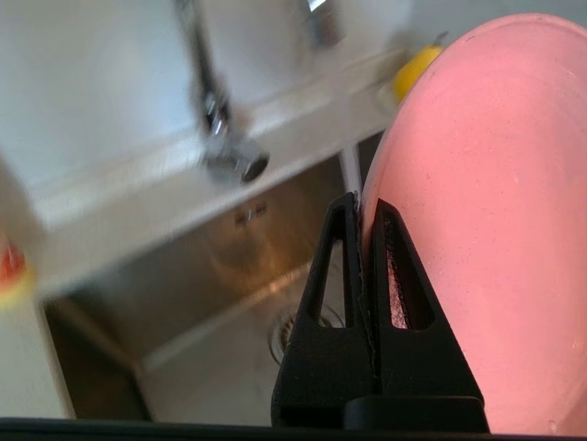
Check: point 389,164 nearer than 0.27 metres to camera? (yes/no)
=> Yes.
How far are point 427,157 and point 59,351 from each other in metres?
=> Roughly 0.400 metres.
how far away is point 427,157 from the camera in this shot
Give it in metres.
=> Roughly 0.148 metres.
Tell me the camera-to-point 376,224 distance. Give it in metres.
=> Roughly 0.113 metres.
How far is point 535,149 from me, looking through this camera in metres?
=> Roughly 0.176 metres.
